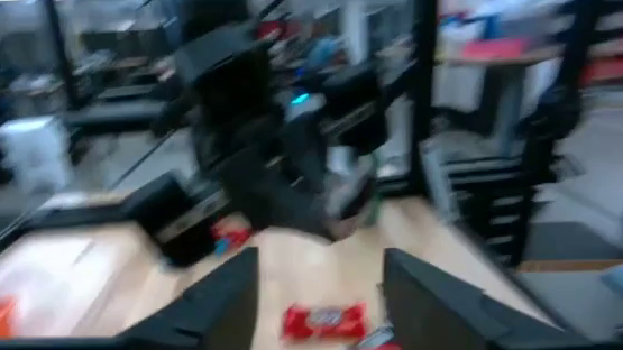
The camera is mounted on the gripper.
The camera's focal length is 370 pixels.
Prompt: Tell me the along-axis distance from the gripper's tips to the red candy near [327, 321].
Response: Roughly 8.4 in ahead of the tips.

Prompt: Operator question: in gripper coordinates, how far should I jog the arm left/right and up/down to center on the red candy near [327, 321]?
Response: Move the gripper 1.1 in right and 7.5 in down.

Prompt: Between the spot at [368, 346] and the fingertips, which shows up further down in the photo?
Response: In the photo, the spot at [368, 346] appears further down.

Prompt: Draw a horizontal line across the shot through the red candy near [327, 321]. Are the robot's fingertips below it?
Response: No.

